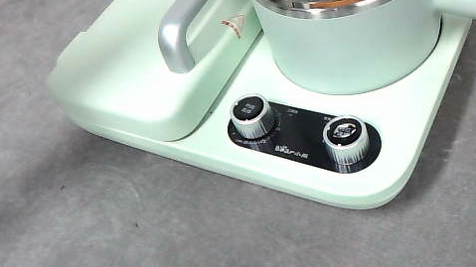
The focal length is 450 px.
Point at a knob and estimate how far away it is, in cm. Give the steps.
Position in the image: (347, 143)
Edge pixels: (340, 117), (352, 162)
Span in pixels = √((352 - 340)² + (162 - 117)²) = 47 px
Physical span ≈ 3.6 cm
Depth = focal length · physical span / span in pixels = 450 · 3.6 / 47 = 34.5 cm
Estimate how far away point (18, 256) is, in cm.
43.3
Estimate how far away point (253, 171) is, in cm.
36.1
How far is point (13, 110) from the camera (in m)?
0.554
